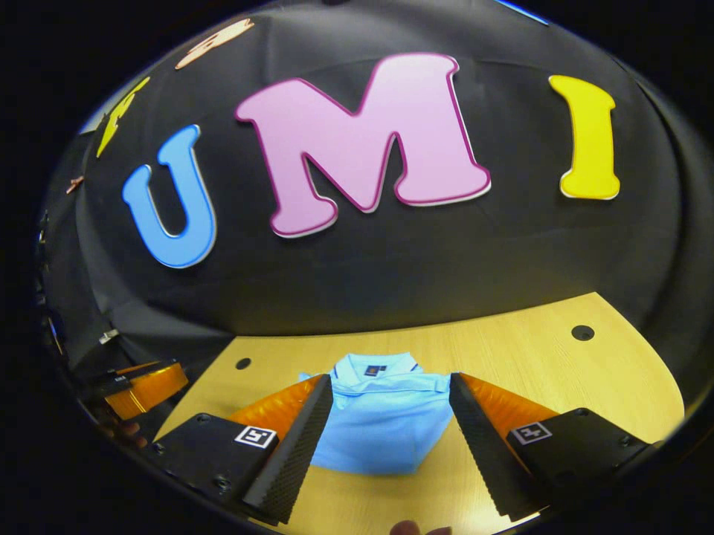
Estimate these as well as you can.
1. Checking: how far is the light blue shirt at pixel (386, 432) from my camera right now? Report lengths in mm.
279 millimeters
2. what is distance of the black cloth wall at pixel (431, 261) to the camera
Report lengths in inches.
15.6 inches
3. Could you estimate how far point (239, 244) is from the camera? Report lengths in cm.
40.7 centimeters
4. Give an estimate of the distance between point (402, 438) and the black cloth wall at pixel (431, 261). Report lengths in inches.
13.2 inches
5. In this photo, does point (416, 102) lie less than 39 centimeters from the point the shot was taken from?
Yes
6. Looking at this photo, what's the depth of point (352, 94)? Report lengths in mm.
259 millimeters
